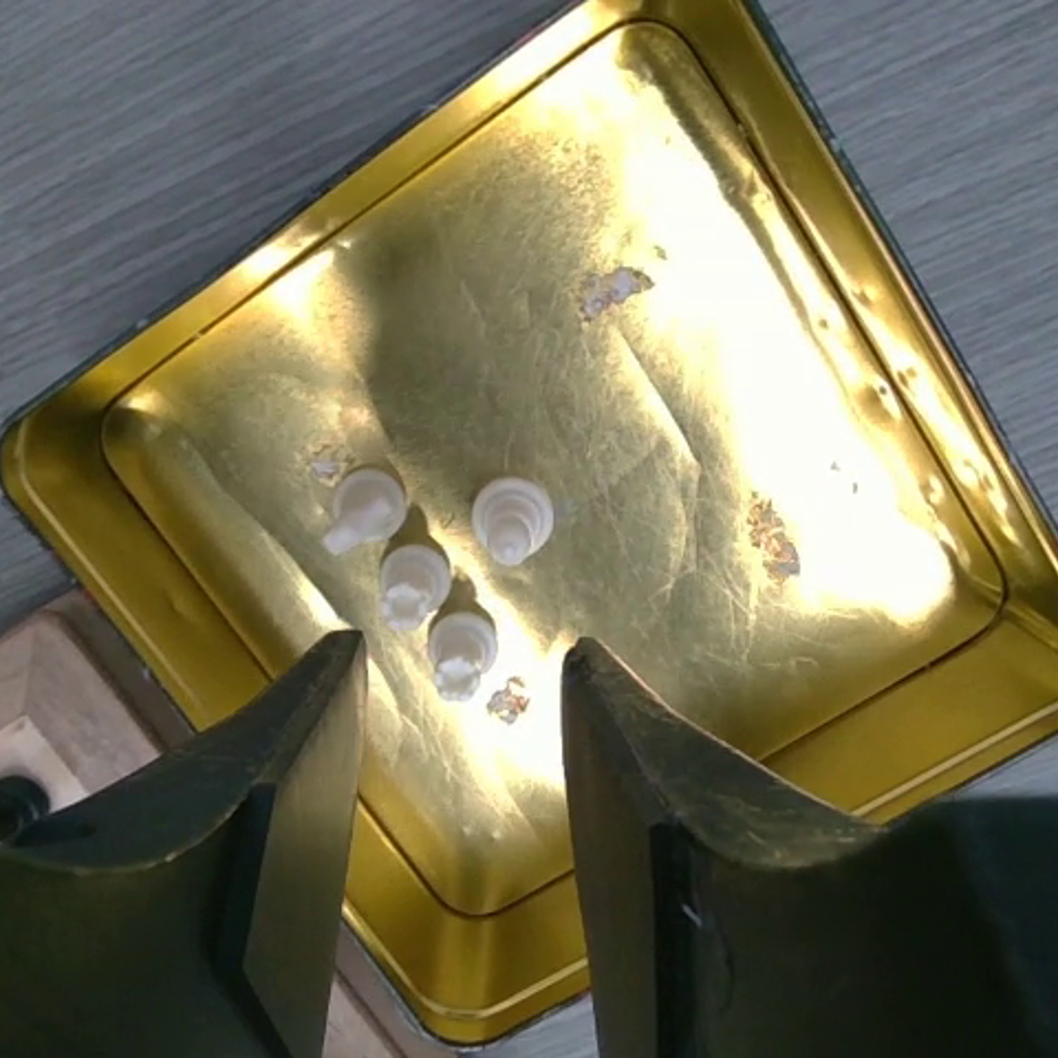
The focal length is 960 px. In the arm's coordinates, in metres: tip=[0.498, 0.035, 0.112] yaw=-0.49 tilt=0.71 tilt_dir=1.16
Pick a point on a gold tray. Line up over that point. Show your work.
Gold tray: pixel (587, 303)
Where the gripper would land: (484, 551)
Offset right in the image ≈ 0.023 m
Offset up in the image ≈ 0.060 m
Image right, in the arm's axes = (cos(yaw), sin(yaw)) = (cos(-0.49), sin(-0.49)) = (0.882, -0.471)
Image up, in the arm's axes = (-sin(yaw), cos(yaw)) = (0.471, 0.882)
Move = offset right × image right + offset up × image up = 0.023 × (0.882, -0.471) + 0.060 × (0.471, 0.882) = (0.049, 0.042) m
Target = tip + move = (0.498, 0.035) + (0.049, 0.042) = (0.547, 0.077) m
Length of the move = √(0.049² + 0.042²) = 0.065 m
Lined up before moving (within 0.02 m)? 0.065 ≥ 0.02, so no
